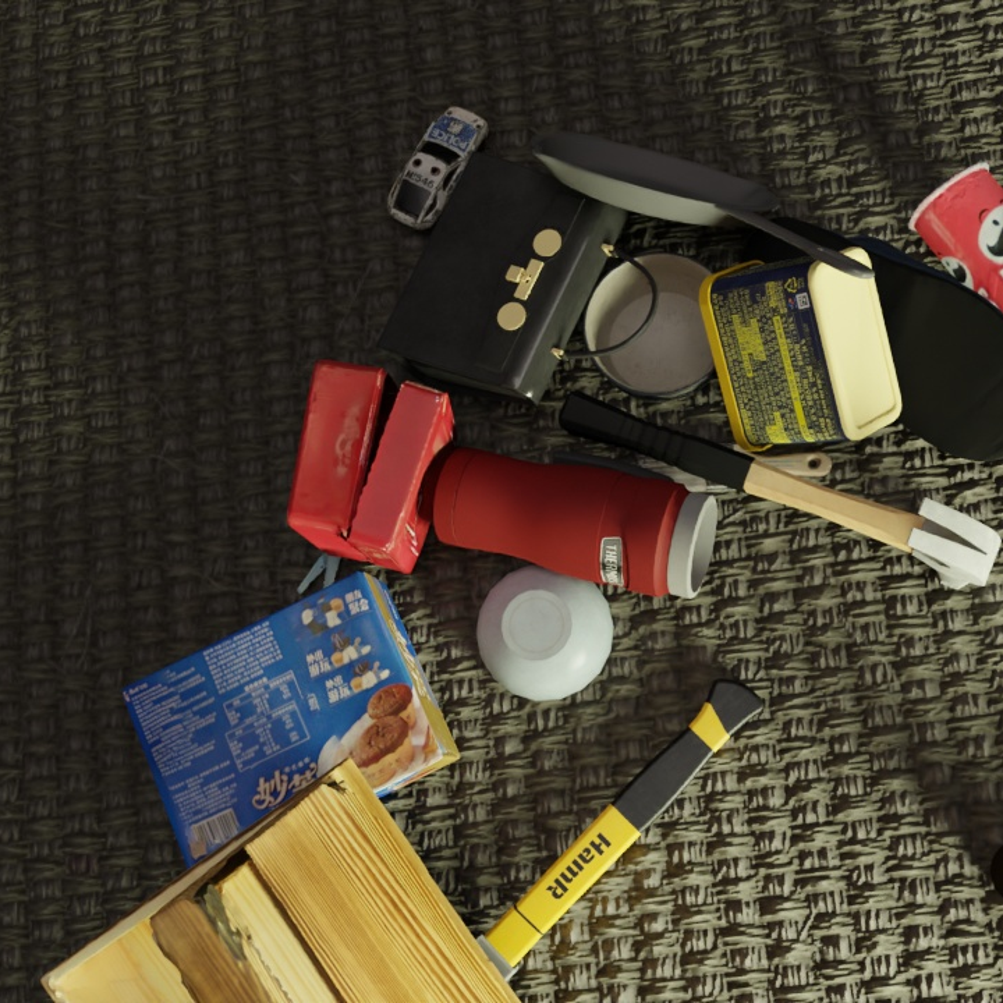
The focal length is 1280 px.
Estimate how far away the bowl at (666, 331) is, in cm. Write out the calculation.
Opposite edges: (649, 253), (649, 398)
Real span across the view ≈ 11.3 cm
Apparent span = 398 − 253 = 145 px
Distance from the camera = focal length × real span ÷ apparent span = 1280 × 11.3 ÷ 145 = 99.8 cm
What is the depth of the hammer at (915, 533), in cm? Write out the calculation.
Opposite edges: (570, 394), (994, 564)
Real span across the view ≈ 33.2 cm
Apparent span = √((994 − 570)² + (564 − 394)²) = 457 px
Distance from the camera = focal length × real span ÷ apparent span = 1280 × 33.2 ÷ 457 = 93.0 cm
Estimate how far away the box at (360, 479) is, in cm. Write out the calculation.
Opposite edges: (383, 369), (337, 557)
Real span across the view ≈ 14.2 cm
Apparent span = √((383 − 337)² + (557 − 369)²) = 194 px
Distance from the camera = focal length × real span ÷ apparent span = 1280 × 14.2 ÷ 194 = 93.7 cm
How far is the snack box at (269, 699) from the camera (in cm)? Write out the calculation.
Opposite edges: (154, 780), (421, 665)
Real span across the view ≈ 21.8 cm
Apparent span = √((421 − 154)² + (780 − 665)²) = 291 px
Distance from the camera = focal length × real span ÷ apparent span = 1280 × 21.8 ÷ 291 = 95.9 cm
